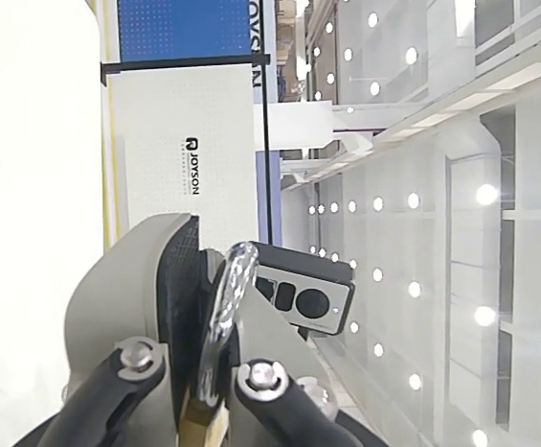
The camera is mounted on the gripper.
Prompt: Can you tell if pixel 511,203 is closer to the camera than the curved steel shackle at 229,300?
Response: nope

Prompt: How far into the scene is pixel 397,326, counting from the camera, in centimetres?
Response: approx. 665.6 cm

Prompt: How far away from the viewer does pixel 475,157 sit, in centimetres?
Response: approx. 569.4 cm

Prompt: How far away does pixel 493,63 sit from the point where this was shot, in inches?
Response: approx. 202.4 in

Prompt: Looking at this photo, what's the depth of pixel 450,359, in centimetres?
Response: approx. 579.1 cm

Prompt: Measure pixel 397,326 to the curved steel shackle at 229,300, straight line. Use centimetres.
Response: approx. 694.4 cm

